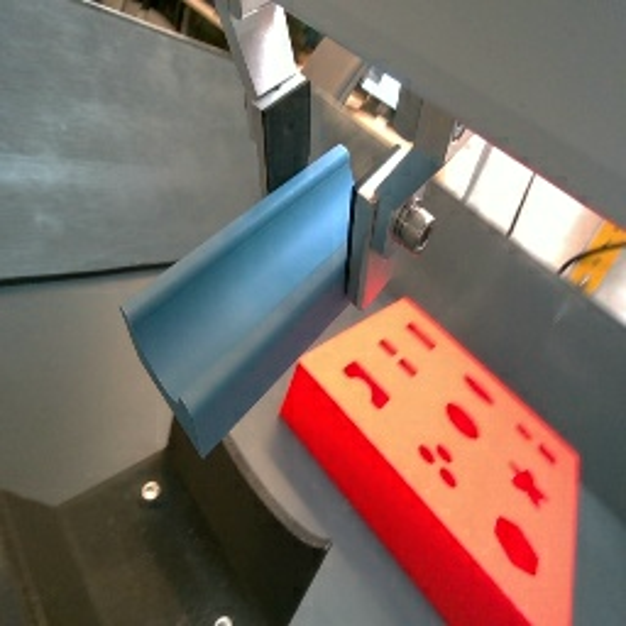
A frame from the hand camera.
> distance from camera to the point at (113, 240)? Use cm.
37.0 centimeters.
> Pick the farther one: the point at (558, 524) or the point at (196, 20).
The point at (196, 20).
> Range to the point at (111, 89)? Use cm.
38.8 centimeters.
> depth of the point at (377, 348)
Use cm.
38.1 centimeters.
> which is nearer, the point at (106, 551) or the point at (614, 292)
The point at (106, 551).
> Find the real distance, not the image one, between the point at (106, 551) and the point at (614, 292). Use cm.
61.3 centimeters.
